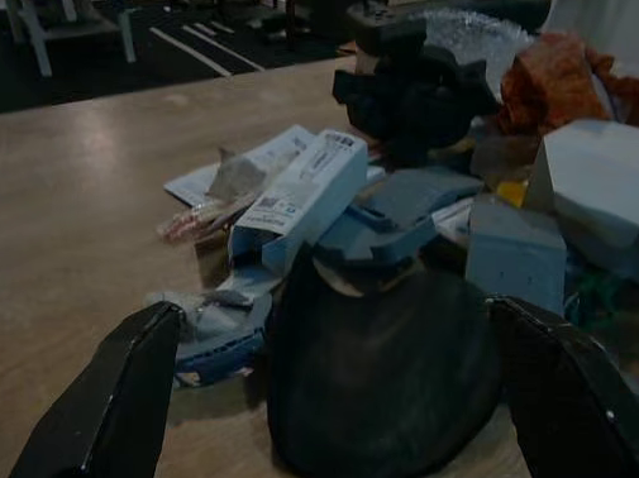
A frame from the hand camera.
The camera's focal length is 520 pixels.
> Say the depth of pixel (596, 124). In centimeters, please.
Relative to the camera, pixel (596, 124) sits at a depth of 31.5 cm.
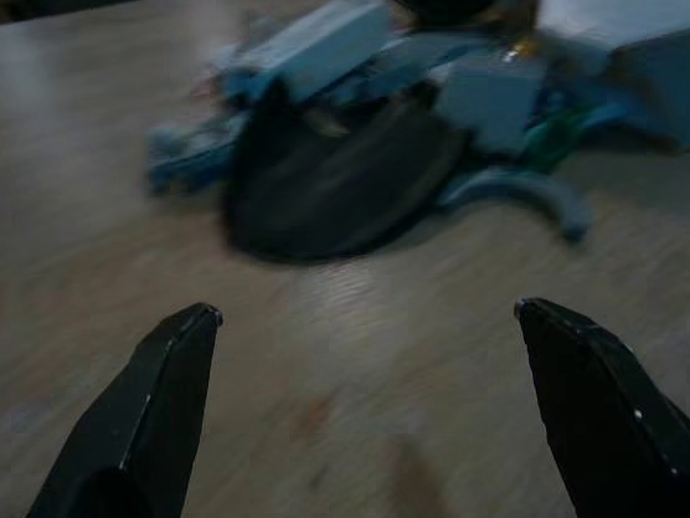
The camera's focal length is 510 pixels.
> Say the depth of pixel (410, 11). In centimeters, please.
Relative to the camera, pixel (410, 11) sits at a depth of 38.5 cm.
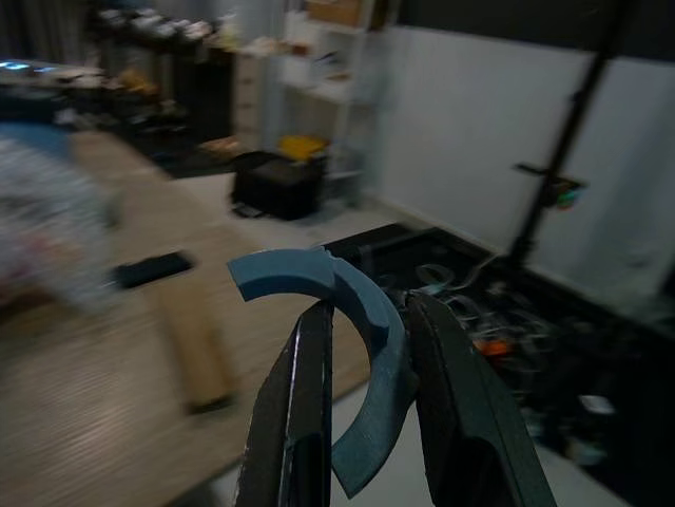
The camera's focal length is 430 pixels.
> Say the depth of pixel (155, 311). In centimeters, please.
Relative to the camera, pixel (155, 311) sits at a depth of 30.2 cm.
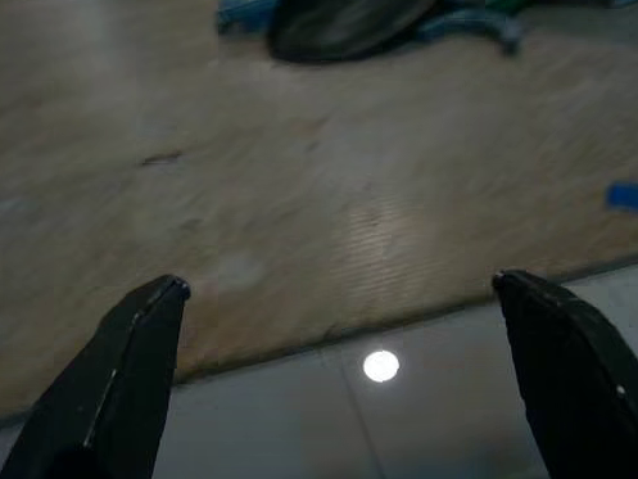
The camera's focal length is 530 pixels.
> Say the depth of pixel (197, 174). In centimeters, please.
Relative to the camera, pixel (197, 174) sits at a depth of 21.1 cm.
